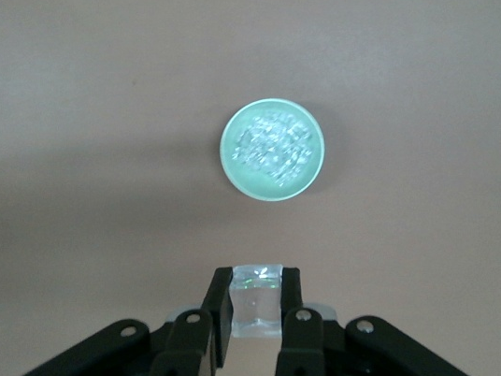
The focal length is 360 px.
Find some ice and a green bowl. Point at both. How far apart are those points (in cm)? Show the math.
Ice: pixel (276, 145), depth ~ 49.8 cm
Green bowl: pixel (224, 148), depth ~ 47.8 cm
Gap in the image plane ~ 6.8 cm
Depth gap = 49.8 - 47.8 = 2.0 cm
Straight-line distance = sqrt(gap in the image plane**2 + depth gap**2) = sqrt(6.8**2 + 2.0**2) = 7.1 cm
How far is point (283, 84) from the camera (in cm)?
50.9
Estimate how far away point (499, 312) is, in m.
0.57
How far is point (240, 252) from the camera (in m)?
0.55
